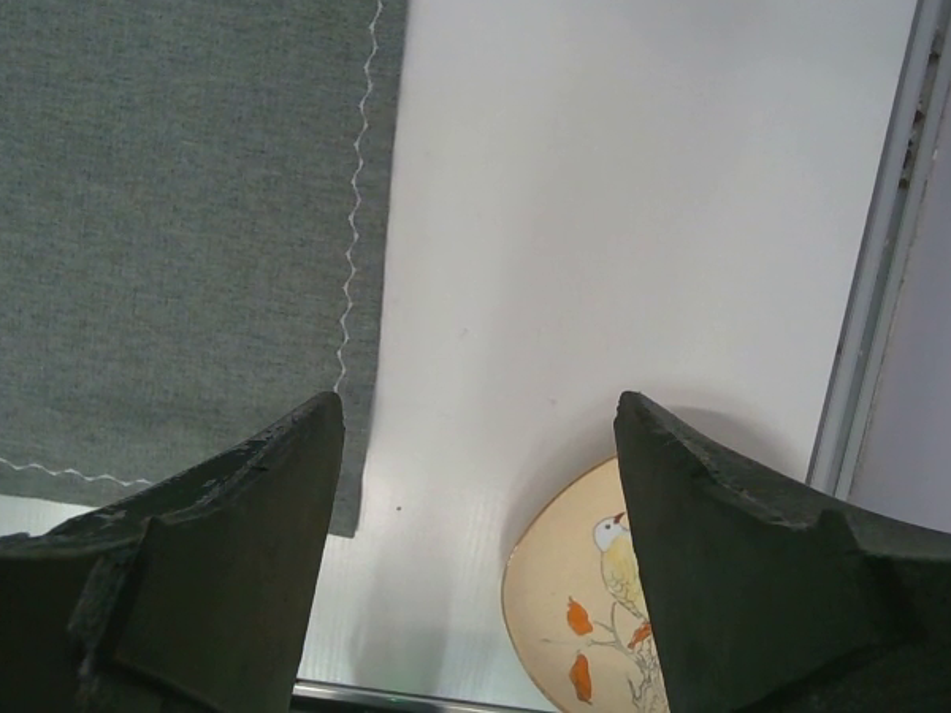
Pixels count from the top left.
Is the cloth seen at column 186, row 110 beyond where the jaws end up after a 54 centimeters advance along their pointing direction? (yes/no) No
Is the painted plate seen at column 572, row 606 beyond where the jaws end up after a 1.7 centimeters advance along their pointing direction? (yes/no) Yes
Which direction and how far sideways to align the fingertips with the cloth? Round it. 17 centimeters left, approximately.
